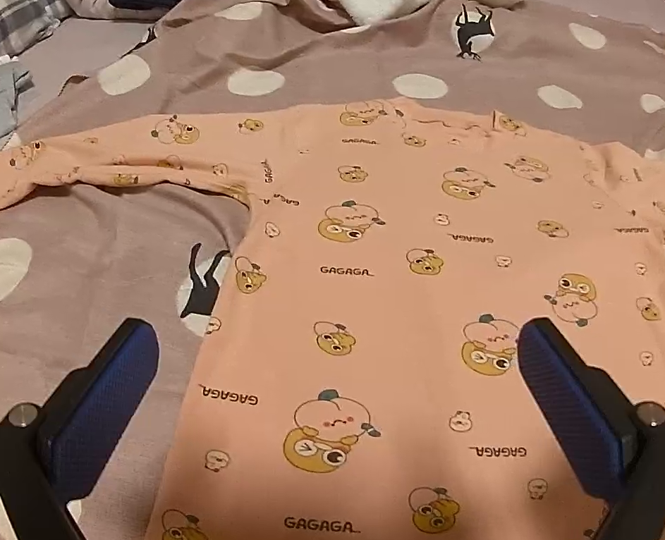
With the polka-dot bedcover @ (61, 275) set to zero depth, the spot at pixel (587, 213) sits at 5.7 cm.
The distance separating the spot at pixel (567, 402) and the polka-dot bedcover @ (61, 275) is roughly 29.4 cm.
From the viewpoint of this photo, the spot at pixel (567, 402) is 8.4 cm away.
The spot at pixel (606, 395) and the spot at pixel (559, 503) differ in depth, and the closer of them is the spot at pixel (606, 395).
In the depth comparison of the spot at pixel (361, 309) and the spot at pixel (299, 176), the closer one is the spot at pixel (361, 309).
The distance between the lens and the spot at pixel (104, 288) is 25.4 cm.
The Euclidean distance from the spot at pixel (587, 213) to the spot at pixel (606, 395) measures 29.3 cm.
